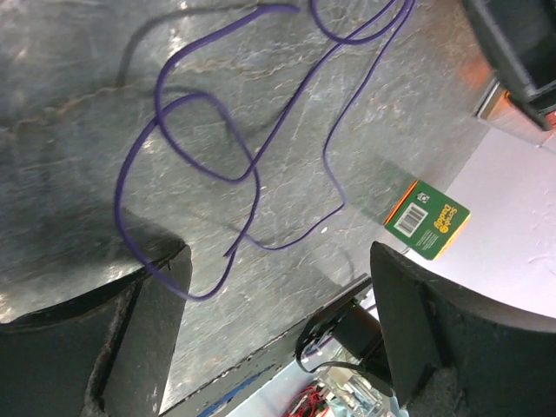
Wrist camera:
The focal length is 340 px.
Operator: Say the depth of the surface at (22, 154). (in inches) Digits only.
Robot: 3.2
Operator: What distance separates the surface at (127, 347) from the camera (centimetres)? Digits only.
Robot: 8.9
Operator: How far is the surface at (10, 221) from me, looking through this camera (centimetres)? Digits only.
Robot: 8.7
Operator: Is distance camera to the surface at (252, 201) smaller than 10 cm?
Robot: No
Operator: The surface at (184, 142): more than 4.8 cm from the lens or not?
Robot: Yes
